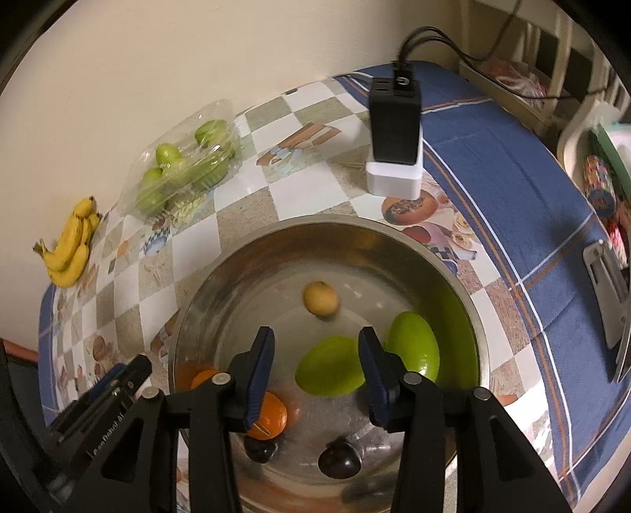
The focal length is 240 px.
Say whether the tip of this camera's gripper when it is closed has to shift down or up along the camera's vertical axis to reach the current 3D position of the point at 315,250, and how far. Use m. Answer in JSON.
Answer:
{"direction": "up", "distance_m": 0.053}

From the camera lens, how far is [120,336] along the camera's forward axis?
0.766 feet

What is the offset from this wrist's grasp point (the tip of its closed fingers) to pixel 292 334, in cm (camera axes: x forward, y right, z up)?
(5.5, -1.8, -1.3)

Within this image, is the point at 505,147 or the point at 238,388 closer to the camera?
the point at 238,388

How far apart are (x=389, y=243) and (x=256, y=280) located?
112 mm

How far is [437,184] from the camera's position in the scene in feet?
0.653

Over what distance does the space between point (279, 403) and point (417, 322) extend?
10.9cm

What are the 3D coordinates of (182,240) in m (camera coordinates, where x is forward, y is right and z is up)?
(0.252, -0.155, 0.036)

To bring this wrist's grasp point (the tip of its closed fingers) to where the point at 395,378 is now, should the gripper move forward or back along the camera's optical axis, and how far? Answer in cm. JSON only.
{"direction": "back", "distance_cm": 5.6}

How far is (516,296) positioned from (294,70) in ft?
1.375

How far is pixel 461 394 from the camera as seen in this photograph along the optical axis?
6.6 centimetres

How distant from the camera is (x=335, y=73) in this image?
1.004 feet

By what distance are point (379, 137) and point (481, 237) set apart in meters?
0.120

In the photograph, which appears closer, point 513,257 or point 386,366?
point 386,366

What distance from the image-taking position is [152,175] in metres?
0.273

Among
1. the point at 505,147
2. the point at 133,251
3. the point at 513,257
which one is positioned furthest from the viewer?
the point at 133,251

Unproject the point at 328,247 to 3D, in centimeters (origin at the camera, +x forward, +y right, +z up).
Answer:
(18.8, 1.1, 1.8)

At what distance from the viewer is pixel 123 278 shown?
0.866 ft

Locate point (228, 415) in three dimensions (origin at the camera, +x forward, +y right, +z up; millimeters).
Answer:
(63, -27, -46)

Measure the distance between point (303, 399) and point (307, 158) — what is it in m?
0.236

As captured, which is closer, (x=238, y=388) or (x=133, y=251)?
(x=238, y=388)

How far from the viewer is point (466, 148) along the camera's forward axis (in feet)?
0.671

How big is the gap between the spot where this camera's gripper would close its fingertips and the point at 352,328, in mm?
54

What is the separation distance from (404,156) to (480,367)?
16.4cm

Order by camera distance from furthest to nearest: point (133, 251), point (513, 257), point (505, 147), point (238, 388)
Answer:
1. point (133, 251)
2. point (505, 147)
3. point (513, 257)
4. point (238, 388)

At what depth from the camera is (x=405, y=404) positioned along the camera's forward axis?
65 mm

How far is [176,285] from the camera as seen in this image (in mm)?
232
